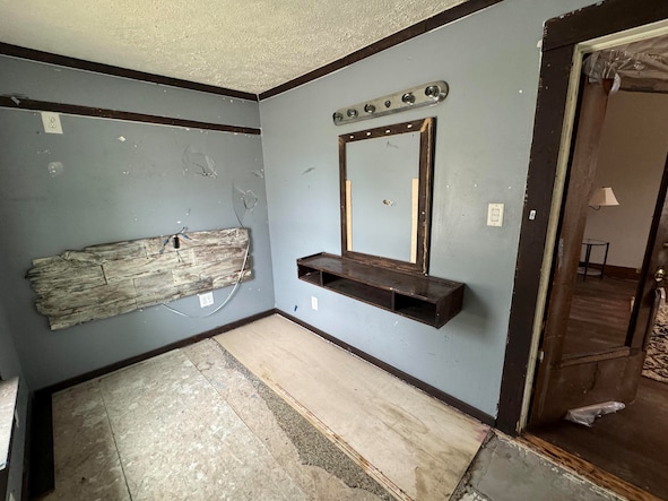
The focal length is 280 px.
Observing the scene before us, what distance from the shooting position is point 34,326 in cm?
190

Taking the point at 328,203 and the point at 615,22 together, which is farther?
the point at 328,203

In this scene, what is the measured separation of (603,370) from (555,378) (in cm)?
38

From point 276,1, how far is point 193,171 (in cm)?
149

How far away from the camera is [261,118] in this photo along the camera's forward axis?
2700 mm

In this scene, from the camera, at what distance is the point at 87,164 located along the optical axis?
196 centimetres

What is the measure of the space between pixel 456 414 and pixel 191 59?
9.29ft

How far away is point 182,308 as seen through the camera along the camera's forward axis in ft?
8.22

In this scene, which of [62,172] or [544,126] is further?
[62,172]

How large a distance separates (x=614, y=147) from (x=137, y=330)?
5760mm

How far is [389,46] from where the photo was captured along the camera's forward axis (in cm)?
169

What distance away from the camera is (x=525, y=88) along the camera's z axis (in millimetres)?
1273

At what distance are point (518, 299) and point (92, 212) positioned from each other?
275cm

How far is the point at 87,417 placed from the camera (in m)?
1.77

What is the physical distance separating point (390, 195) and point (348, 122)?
2.01 feet

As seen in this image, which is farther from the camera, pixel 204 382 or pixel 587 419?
pixel 204 382

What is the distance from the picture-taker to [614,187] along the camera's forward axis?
3.80m

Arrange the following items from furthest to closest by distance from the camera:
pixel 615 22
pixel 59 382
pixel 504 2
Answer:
pixel 59 382, pixel 504 2, pixel 615 22

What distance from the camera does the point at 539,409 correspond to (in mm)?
1586

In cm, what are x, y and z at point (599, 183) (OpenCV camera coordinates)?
(360, -90, 383)

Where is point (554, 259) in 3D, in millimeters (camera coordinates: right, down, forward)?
(1065, 44, 1363)

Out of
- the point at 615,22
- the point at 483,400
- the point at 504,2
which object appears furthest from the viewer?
the point at 483,400

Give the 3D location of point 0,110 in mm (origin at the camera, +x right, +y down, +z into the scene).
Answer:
(-1951, -820, 1680)
